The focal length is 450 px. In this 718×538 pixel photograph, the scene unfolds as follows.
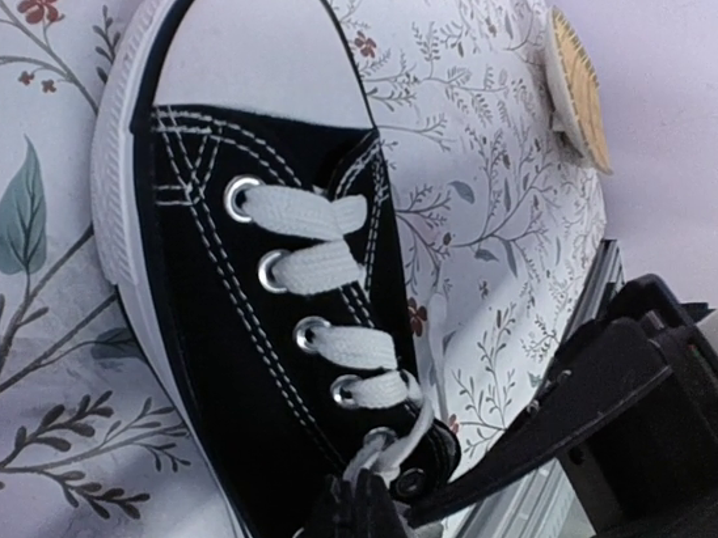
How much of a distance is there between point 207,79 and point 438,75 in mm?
178

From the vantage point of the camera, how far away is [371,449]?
0.102 metres

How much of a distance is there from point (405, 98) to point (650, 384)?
0.527 feet

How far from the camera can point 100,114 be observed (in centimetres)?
8.6

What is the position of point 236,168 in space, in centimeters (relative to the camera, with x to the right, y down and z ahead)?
(-2.4, -2.0, 8.5)

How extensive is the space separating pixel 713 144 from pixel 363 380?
63.0cm

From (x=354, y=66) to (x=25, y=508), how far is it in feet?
0.489

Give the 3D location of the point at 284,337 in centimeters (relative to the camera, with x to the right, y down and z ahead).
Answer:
(-1.6, 1.5, 9.6)

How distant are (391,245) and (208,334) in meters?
0.068

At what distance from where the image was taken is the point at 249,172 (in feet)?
0.283

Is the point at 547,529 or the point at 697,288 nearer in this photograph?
the point at 547,529

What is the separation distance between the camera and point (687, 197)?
1.694 ft

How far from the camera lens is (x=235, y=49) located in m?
0.086

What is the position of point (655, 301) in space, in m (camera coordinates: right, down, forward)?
(0.095, 0.011, 0.122)

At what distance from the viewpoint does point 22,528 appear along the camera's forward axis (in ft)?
0.237

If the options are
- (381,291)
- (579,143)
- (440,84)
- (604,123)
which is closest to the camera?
(381,291)

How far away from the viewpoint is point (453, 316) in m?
0.215

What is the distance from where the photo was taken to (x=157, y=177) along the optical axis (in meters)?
0.080

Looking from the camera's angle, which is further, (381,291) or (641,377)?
(381,291)

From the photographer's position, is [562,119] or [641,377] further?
[562,119]

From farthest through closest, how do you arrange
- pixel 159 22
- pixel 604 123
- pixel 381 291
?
pixel 604 123 → pixel 381 291 → pixel 159 22

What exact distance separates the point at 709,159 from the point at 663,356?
571 millimetres

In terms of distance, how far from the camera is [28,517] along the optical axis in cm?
7.4
